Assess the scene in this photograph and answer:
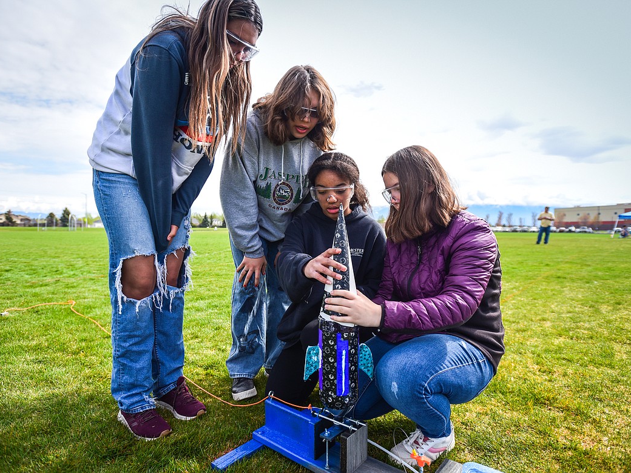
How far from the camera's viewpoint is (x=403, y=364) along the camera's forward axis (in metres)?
1.88

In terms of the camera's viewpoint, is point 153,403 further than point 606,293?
No

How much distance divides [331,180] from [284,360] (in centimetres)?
118

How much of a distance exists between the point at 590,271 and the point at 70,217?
59.9 meters

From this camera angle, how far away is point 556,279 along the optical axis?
29.1ft

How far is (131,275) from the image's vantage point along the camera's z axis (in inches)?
80.6

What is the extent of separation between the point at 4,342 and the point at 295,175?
349 cm

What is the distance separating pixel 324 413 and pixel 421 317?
2.22 feet

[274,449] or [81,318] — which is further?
[81,318]

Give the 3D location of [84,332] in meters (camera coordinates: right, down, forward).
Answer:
(-2.56, 1.06, 4.19)

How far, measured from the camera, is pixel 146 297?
2133 millimetres

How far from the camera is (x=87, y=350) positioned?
359cm

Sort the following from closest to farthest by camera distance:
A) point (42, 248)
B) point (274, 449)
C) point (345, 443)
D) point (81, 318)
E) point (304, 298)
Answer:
1. point (345, 443)
2. point (274, 449)
3. point (304, 298)
4. point (81, 318)
5. point (42, 248)

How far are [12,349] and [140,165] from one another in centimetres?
292

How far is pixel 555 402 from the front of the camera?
2.73 metres

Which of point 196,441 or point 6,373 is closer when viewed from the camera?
point 196,441

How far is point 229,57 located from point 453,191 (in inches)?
55.4

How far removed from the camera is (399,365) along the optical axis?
1.89 m

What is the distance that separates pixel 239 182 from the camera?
2.56 metres

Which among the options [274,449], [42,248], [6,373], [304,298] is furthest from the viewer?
[42,248]

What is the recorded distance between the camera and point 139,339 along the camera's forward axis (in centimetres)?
212

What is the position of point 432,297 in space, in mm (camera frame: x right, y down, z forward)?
(584, 305, 1921)

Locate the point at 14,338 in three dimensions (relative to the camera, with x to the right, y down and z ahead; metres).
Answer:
(-3.12, 1.05, 3.92)
